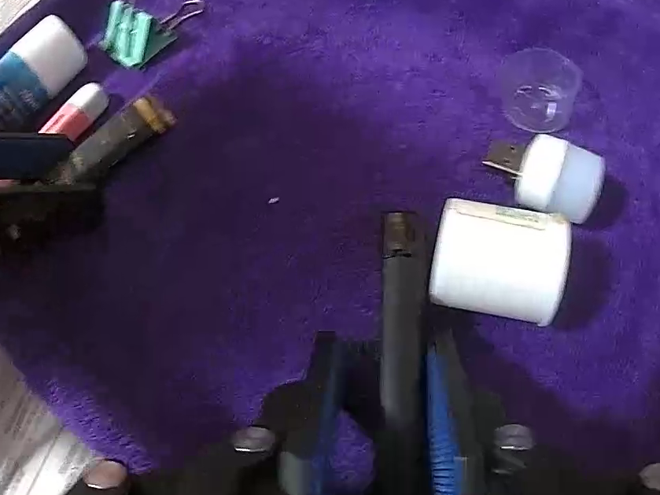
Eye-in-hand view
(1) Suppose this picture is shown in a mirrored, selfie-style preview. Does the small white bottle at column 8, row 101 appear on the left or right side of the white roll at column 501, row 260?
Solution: right
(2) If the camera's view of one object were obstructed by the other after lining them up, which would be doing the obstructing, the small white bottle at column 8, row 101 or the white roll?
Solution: the white roll
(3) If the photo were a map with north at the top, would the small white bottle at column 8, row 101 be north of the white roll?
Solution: yes
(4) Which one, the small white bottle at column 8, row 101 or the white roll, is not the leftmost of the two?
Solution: the white roll
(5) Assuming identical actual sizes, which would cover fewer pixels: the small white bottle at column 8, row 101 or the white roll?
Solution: the small white bottle
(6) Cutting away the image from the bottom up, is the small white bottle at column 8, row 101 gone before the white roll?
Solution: no
